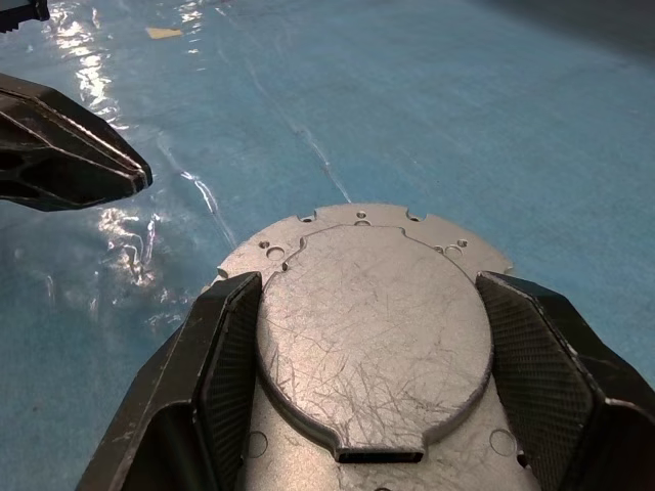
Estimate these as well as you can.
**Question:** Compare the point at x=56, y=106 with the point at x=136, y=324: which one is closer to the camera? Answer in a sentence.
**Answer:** In the comparison between the point at x=56, y=106 and the point at x=136, y=324, the closer to the camera is the point at x=56, y=106.

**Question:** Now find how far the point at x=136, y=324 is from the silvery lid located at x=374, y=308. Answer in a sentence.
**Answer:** The distance separating the silvery lid located at x=374, y=308 and the point at x=136, y=324 is roughly 102 millimeters.

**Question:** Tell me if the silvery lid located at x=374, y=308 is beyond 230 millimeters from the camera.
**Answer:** no

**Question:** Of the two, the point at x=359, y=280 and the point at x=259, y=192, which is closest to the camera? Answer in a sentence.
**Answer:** For the point at x=359, y=280 versus the point at x=259, y=192, closer to the camera is the point at x=359, y=280.

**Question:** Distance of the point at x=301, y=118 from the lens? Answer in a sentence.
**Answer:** The point at x=301, y=118 lies at roughly 242 millimeters from the camera.

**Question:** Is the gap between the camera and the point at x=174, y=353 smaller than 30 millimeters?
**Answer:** no

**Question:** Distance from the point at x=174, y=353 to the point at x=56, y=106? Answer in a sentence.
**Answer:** Measured in 3D, the distance from the point at x=56, y=106 to the point at x=174, y=353 is 73 millimeters.

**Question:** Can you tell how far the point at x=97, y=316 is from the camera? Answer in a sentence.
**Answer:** The point at x=97, y=316 has a depth from the camera of 155 millimeters.

